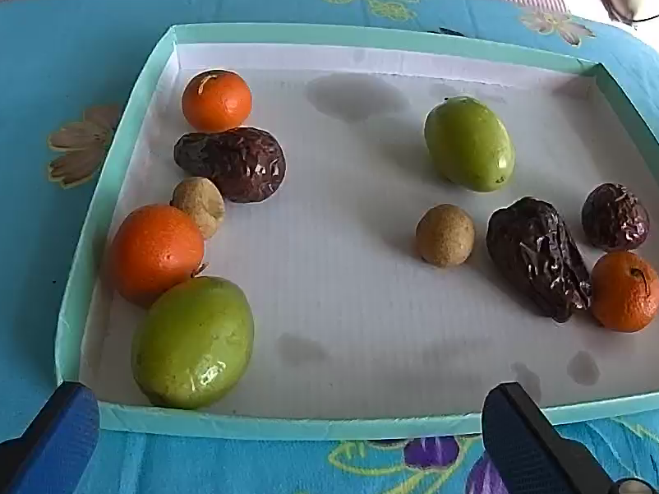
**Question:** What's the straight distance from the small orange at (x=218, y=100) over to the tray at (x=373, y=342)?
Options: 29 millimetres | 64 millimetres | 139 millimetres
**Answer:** 139 millimetres

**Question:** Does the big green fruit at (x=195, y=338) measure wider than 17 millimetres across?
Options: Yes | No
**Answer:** Yes

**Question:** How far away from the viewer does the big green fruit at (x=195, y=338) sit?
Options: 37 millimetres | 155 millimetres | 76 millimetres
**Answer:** 155 millimetres

